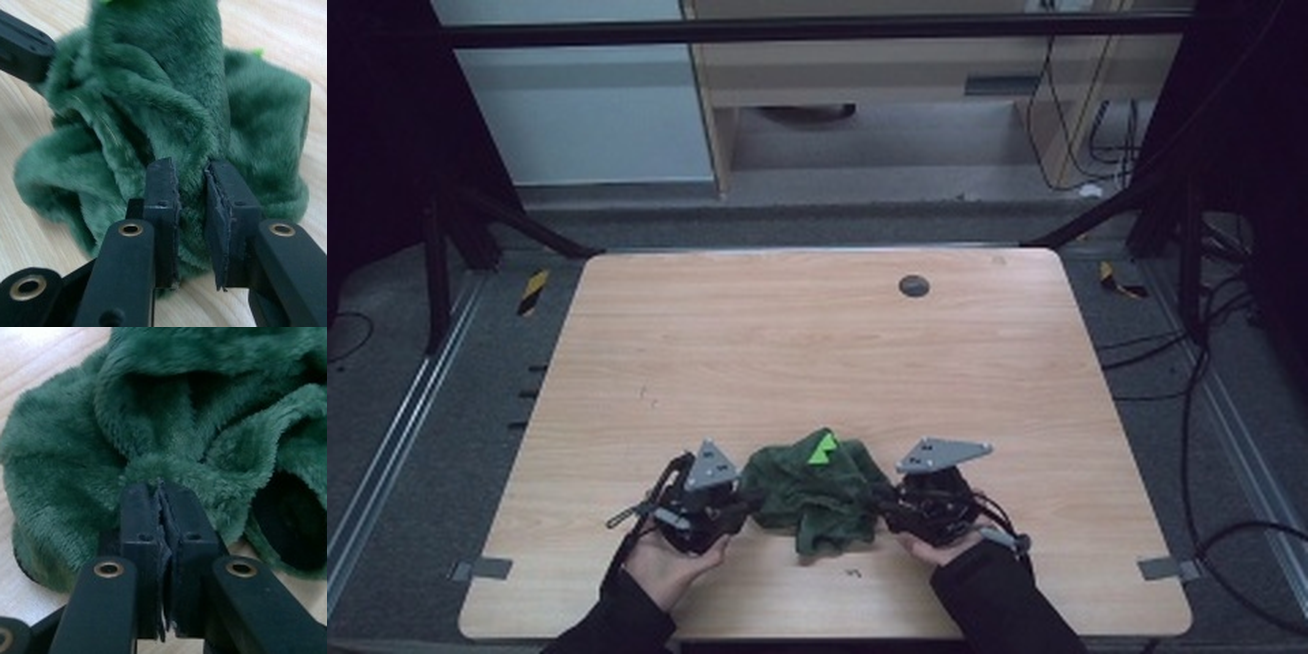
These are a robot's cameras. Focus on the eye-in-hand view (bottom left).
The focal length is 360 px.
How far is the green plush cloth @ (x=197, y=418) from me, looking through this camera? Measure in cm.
That's 13.8cm.

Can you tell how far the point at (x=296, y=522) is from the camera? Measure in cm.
Roughly 15.7cm from the viewpoint.

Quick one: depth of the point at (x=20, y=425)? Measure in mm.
Roughly 123mm.

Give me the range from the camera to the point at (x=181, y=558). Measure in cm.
Depth: 7.5cm.

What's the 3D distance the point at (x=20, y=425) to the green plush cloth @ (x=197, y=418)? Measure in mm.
Roughly 65mm in a straight line.

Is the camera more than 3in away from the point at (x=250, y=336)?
yep

